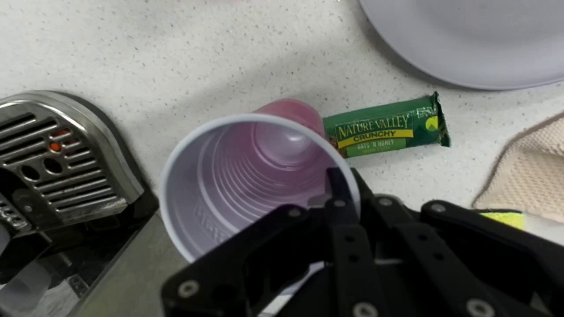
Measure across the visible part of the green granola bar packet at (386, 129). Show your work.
Physical size ≈ 4.1 cm
Edges: (380, 105), (391, 150)
Size in pixels = √((391 - 380)² + (150 - 105)²) = 46 px
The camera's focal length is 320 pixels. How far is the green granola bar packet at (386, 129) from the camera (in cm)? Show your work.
Depth = focal length · physical size / size in pixels = 320 · 4.1 / 46 = 28.5 cm
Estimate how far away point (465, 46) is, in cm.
25.4
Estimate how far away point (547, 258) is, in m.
0.09
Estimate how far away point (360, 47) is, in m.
0.27
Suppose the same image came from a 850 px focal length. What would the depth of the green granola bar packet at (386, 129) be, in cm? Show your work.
Depth = focal length · physical size / size in pixels = 850 · 4.1 / 46 = 75.8 cm
